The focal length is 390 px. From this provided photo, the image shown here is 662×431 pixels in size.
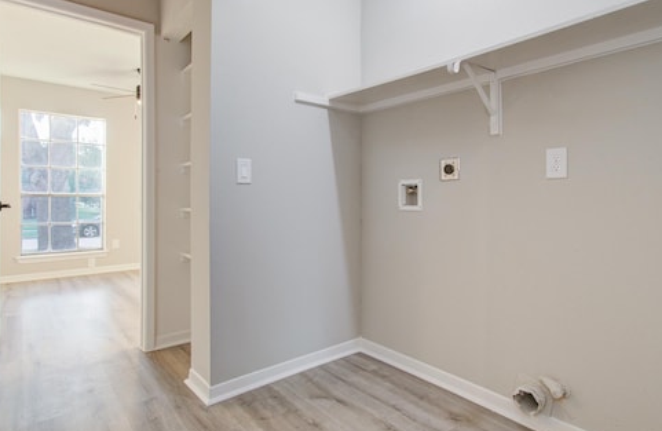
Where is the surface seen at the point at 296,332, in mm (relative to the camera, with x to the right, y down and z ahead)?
(-199, 685, 2339)

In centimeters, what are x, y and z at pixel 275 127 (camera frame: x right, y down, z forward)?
(-31, -50, 219)

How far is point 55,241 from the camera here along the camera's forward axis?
17.3 ft

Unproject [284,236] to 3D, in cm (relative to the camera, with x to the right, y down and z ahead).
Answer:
(-27, 11, 225)

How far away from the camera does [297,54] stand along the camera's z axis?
7.50ft

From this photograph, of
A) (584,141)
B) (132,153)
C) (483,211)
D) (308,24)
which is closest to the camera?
(584,141)

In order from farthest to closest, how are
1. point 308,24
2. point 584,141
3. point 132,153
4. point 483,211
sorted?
point 132,153, point 308,24, point 483,211, point 584,141

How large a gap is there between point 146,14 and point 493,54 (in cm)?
228

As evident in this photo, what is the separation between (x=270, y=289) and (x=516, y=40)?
1688 millimetres

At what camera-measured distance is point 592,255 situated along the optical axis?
60.9 inches

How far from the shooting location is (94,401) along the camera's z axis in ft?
6.66

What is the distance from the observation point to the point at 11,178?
488cm

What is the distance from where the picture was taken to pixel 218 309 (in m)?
2.02

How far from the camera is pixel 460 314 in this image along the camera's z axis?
2.05 m

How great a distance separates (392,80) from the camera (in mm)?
1892

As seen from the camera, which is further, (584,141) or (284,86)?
(284,86)

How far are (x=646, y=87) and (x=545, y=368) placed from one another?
3.94 ft

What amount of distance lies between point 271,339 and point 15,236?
451 centimetres

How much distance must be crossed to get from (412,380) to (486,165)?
1.24 meters

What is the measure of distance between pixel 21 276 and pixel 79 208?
1040 millimetres

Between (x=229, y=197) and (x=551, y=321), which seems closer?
(x=551, y=321)

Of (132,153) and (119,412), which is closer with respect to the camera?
(119,412)

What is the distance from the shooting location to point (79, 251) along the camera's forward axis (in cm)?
539
